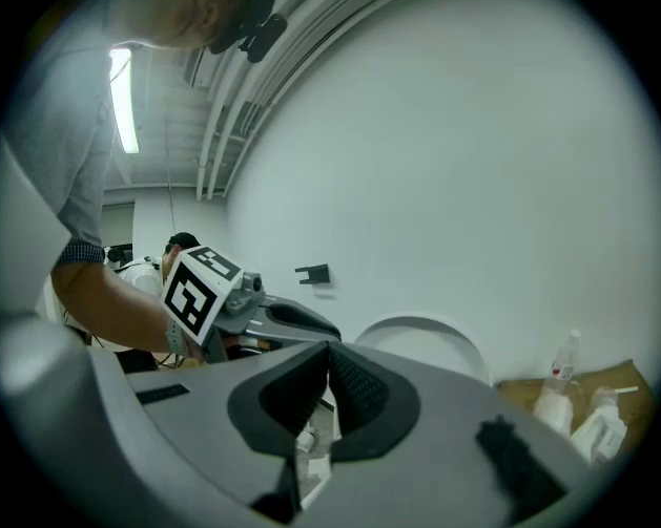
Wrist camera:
The distance between the lens and the arch near column 435, row 335 is 27.6 centimetres.
Seen from the camera, the surface at column 248, row 155 lies at a depth of 143.1 centimetres.
Measured from the camera, the surface at column 342, row 195 is 68.0 centimetres away.
The difference in camera distance, the surface at column 210, row 209 minus the surface at column 242, row 247, is 38.8 centimetres.
Of the surface at column 251, row 135 and the surface at column 456, row 357, the one nearer the lens is the surface at column 456, row 357.
Between the surface at column 342, row 195 and the surface at column 456, row 357, the distance is 69.5 centimetres.
From where the picture was taken, the surface at column 396, row 122 is about 45.0 centimetres away.
The arch near column 435, row 335 and the surface at column 251, row 135 are 198.1 centimetres apart.
